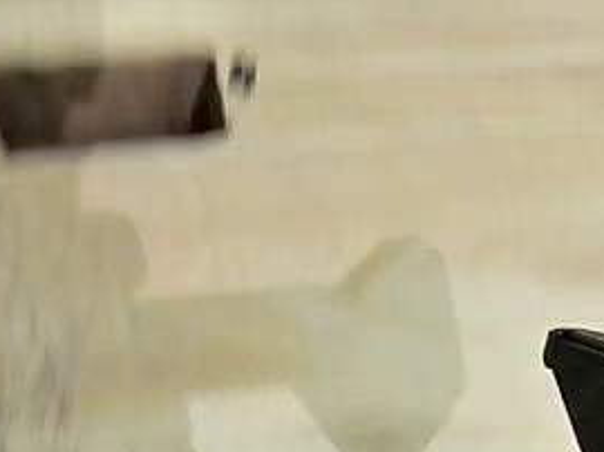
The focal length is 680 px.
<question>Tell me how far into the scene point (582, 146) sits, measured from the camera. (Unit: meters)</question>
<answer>From where the picture was taken, point (582, 146) is about 0.133 m away.</answer>
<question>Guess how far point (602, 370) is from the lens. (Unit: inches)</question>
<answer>The estimated depth of point (602, 370) from the camera is 3.5 in.</answer>
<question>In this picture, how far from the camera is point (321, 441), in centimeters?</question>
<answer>In this image, the depth of point (321, 441) is roughly 10.6 cm.</answer>
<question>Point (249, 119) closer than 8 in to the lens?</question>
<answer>yes</answer>
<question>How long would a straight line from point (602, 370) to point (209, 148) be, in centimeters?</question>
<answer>Measured point to point, point (602, 370) and point (209, 148) are 6.3 cm apart.</answer>
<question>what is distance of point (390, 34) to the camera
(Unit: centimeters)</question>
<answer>Point (390, 34) appears at a camera distance of 12.2 cm.</answer>
